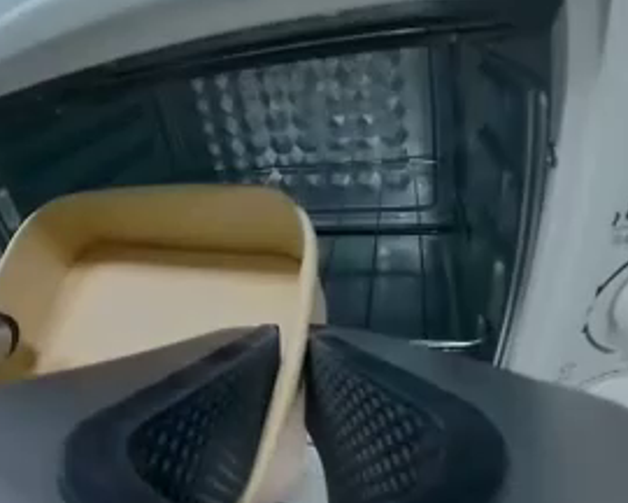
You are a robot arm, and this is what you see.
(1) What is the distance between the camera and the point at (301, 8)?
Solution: 6.7 cm
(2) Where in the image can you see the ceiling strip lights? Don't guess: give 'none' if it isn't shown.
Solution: none
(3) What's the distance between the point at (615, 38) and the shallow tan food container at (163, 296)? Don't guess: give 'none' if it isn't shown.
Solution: 18.9 cm
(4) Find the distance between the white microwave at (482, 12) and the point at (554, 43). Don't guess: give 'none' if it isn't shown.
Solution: 2.0 cm
